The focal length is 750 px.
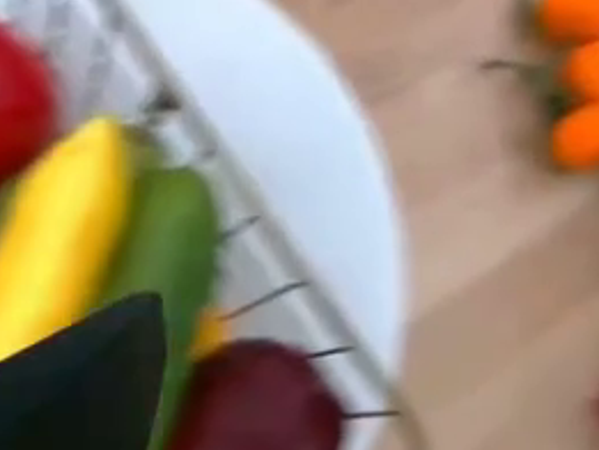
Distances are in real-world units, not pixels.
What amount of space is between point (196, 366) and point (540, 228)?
0.231 m

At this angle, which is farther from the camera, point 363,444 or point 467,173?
point 467,173

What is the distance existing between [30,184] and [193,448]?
10.5 centimetres

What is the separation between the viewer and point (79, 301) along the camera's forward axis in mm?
253

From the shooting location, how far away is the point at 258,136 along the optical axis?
1.281 ft

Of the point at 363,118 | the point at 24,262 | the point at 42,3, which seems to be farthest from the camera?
the point at 363,118

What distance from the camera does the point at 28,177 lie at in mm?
257

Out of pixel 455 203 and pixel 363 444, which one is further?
pixel 455 203

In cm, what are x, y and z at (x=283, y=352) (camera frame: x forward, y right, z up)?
(27.5, -0.5, -4.6)

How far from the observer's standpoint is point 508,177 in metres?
0.421

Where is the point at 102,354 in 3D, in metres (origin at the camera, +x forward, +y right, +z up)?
(0.087, -0.022, -0.015)

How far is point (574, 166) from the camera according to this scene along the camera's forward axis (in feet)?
1.308

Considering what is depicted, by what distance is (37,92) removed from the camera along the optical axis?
1.026ft

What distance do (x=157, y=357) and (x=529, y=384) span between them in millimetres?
342

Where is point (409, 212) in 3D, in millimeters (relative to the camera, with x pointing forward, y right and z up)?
(406, 61, 7)

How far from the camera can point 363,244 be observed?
0.395 metres

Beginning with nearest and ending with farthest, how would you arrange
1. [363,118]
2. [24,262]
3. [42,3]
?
1. [24,262]
2. [42,3]
3. [363,118]

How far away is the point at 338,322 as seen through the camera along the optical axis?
386mm

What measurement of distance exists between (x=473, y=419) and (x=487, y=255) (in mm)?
89

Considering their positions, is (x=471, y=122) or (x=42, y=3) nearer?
(x=42, y=3)

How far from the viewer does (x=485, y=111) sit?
42.3 centimetres

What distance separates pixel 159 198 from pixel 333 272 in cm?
14.6

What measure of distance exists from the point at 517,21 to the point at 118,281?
298 millimetres
